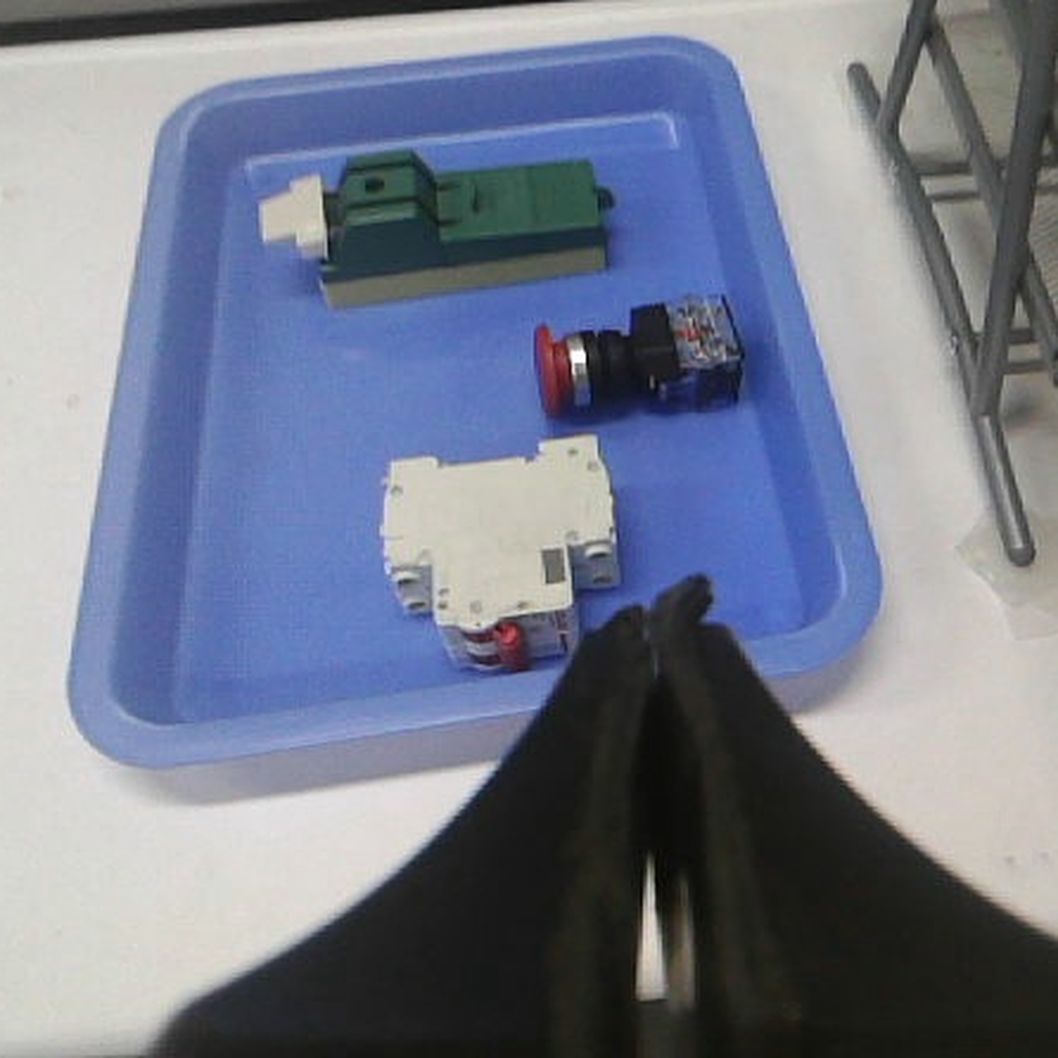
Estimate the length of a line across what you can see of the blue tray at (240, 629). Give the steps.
Physical size ≈ 26.0 cm
Edge pixels: (107, 439), (811, 335)
Apparent size = √((811 - 107)² + (439 - 335)²) = 712 px
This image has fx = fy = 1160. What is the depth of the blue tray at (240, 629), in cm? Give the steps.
Distance = focal length · physical size / apparent size = 1160 · 26.0 / 712 = 42.4 cm
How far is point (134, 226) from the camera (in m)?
0.53
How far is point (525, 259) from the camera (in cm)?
48.4
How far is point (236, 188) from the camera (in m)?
0.53
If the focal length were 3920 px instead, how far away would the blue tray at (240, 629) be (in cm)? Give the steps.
Distance = focal length · physical size / apparent size = 3920 · 26.0 / 712 = 143.1 cm
